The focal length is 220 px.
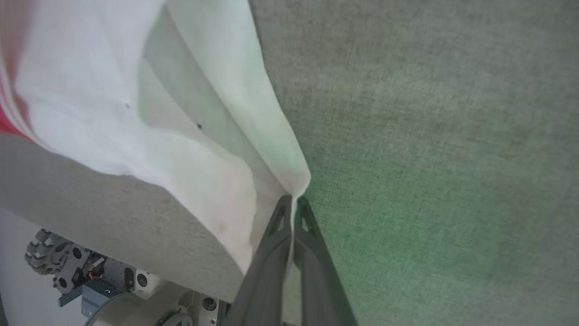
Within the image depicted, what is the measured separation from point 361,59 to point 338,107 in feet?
0.065

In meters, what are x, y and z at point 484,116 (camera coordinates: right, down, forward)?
(0.074, -0.018, 0.082)

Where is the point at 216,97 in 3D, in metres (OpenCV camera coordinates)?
(-0.031, -0.028, 0.097)

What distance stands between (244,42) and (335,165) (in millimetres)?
63

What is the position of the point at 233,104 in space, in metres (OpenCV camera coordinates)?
(-0.023, -0.025, 0.095)

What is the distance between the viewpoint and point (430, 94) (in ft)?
0.278

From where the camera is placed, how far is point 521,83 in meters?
0.078

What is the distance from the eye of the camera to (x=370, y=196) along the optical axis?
99mm

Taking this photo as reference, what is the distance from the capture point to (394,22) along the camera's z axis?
0.081 metres

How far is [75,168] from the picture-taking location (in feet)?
0.411

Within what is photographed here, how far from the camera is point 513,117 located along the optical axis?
0.080 meters

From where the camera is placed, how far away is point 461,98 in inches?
3.26

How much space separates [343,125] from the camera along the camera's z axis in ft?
0.309

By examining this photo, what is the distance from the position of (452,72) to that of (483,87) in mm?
13

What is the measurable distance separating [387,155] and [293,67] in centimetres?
5.3

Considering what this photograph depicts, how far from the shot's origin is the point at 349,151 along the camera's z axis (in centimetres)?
9.6

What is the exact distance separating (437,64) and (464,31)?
0.045ft
